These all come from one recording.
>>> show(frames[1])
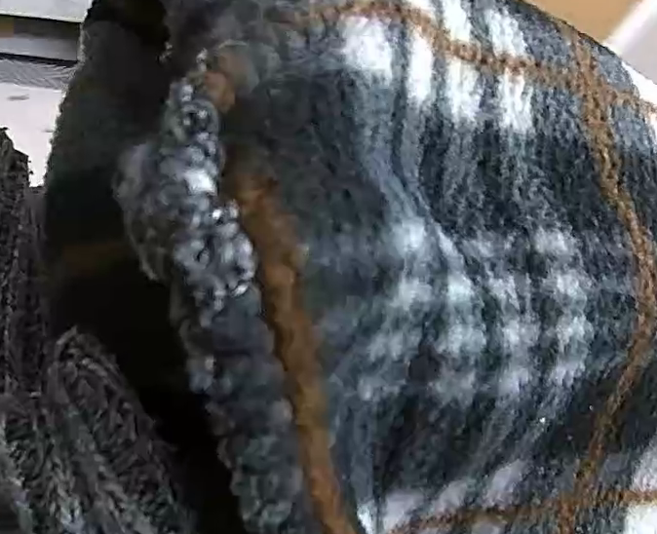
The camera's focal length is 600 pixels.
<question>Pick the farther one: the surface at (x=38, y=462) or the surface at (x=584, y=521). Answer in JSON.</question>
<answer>{"answer": "surface at (x=584, y=521)"}</answer>
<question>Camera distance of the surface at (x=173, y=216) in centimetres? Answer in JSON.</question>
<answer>{"answer_cm": 6.9}</answer>
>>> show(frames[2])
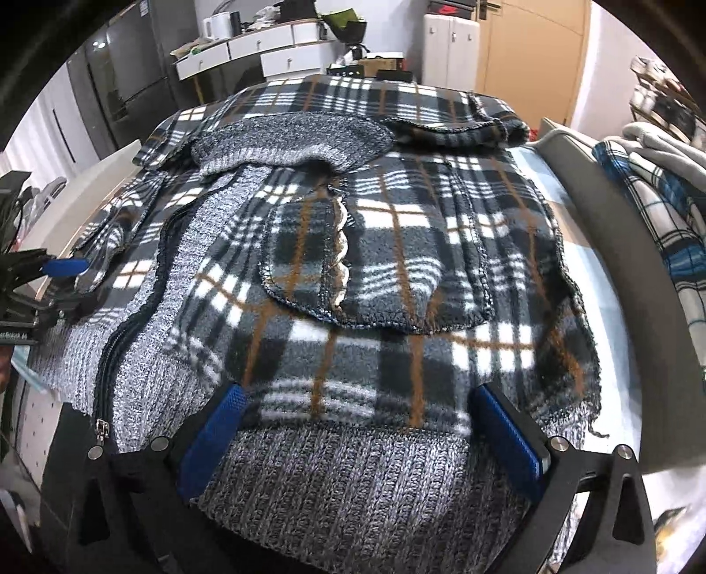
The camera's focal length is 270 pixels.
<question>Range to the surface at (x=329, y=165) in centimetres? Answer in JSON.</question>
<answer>{"answer_cm": 19.8}</answer>
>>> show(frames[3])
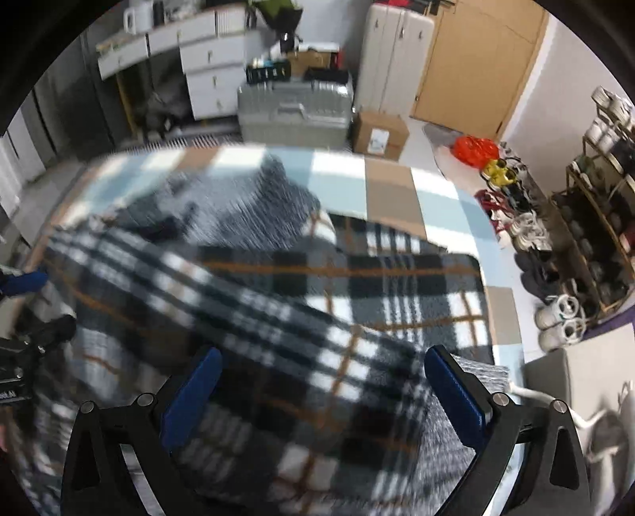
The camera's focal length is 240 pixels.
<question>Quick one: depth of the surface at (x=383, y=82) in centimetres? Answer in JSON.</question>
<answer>{"answer_cm": 71.9}</answer>
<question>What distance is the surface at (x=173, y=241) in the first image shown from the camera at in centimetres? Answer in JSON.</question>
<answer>{"answer_cm": 6.8}</answer>
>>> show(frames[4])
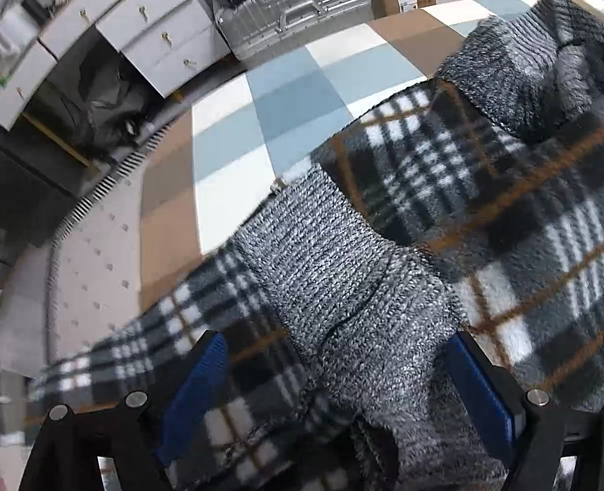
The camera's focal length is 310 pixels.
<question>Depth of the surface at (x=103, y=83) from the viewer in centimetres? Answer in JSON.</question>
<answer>{"answer_cm": 99.4}</answer>
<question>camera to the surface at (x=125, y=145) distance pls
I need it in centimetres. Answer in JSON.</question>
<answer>{"answer_cm": 121.7}</answer>
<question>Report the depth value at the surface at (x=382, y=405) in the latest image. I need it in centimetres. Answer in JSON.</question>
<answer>{"answer_cm": 10.2}</answer>
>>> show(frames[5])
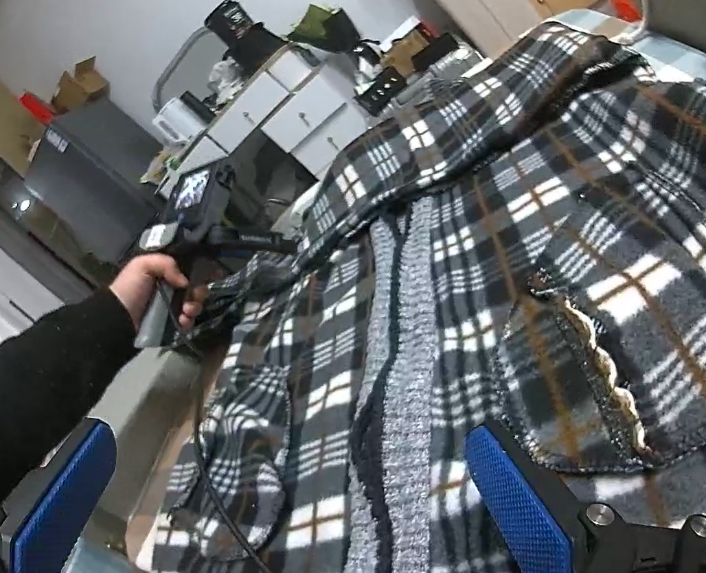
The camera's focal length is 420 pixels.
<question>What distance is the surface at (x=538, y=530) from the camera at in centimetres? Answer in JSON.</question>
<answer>{"answer_cm": 7.1}</answer>
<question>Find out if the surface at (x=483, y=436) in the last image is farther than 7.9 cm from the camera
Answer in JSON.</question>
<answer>{"answer": true}</answer>
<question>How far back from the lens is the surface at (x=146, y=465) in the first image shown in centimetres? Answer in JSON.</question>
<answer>{"answer_cm": 6.9}</answer>
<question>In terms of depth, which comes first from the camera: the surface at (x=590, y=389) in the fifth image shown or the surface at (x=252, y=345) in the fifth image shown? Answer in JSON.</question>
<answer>{"answer": "surface at (x=590, y=389) in the fifth image shown"}</answer>
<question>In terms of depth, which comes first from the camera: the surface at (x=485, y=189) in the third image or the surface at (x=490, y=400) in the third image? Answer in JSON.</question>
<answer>{"answer": "surface at (x=490, y=400) in the third image"}</answer>
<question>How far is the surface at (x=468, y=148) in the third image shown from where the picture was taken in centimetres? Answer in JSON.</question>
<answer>{"answer_cm": 92.2}</answer>
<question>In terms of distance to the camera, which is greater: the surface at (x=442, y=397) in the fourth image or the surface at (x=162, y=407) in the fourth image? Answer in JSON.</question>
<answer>{"answer": "surface at (x=442, y=397) in the fourth image"}</answer>
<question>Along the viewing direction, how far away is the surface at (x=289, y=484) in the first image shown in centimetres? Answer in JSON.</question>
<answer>{"answer_cm": 7.0}</answer>
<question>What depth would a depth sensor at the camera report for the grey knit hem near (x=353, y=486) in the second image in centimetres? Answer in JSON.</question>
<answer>{"answer_cm": 8.2}</answer>
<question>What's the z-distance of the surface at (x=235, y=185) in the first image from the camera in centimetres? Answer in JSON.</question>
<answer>{"answer_cm": 7.2}</answer>
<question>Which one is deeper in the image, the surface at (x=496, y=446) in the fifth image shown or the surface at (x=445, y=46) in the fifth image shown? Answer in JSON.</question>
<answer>{"answer": "surface at (x=445, y=46) in the fifth image shown"}</answer>
